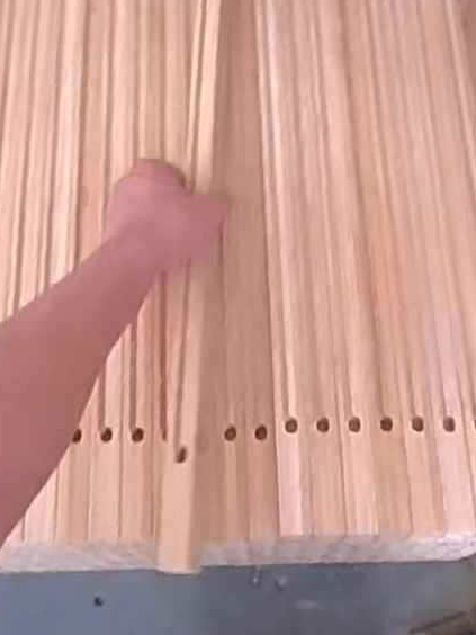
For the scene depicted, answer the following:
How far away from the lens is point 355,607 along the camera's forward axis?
136.4 centimetres

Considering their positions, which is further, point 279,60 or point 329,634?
point 329,634

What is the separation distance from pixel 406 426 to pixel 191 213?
0.740 feet

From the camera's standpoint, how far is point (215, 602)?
4.561ft

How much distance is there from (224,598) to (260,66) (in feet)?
3.321

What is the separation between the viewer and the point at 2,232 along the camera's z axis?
0.687m

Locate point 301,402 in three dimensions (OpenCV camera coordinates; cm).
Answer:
(4.9, 6.6, 57.7)

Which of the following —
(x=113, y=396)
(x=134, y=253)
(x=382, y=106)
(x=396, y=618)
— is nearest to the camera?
(x=134, y=253)

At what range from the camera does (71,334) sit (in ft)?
1.483

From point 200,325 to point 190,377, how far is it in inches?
1.77

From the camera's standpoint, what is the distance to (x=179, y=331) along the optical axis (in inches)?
23.59

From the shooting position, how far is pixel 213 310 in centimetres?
63.1

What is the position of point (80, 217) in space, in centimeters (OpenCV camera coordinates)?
(-13.7, -8.5, 69.1)

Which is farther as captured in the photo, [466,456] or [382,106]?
[382,106]

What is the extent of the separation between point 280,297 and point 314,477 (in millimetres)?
153

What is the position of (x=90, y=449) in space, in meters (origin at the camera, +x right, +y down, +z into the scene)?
(-0.115, 0.104, 0.596)

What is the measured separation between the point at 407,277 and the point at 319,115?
0.579ft

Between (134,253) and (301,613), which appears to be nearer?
(134,253)

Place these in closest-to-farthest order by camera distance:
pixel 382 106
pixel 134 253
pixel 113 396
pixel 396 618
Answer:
pixel 134 253, pixel 113 396, pixel 382 106, pixel 396 618

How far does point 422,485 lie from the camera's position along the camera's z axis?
0.544 m

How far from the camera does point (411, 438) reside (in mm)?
562

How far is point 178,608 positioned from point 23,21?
1.019 meters

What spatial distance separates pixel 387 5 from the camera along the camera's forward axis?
0.756 m
